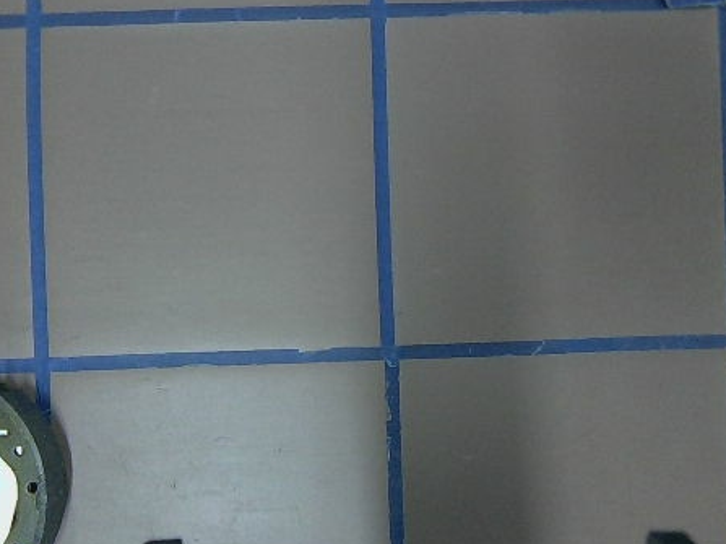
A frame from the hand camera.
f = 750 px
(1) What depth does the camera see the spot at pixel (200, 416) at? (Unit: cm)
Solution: The camera is 51.5 cm from the spot at pixel (200, 416).
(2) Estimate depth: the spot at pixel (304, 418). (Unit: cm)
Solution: Maybe 51.7 cm.
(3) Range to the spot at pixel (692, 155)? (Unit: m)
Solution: Its depth is about 0.532 m.
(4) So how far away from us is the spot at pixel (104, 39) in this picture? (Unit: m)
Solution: 0.522 m or so.
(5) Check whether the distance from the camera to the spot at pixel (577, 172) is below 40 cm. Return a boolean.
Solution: false
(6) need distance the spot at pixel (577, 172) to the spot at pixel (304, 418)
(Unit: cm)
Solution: Looks like 25.5 cm.
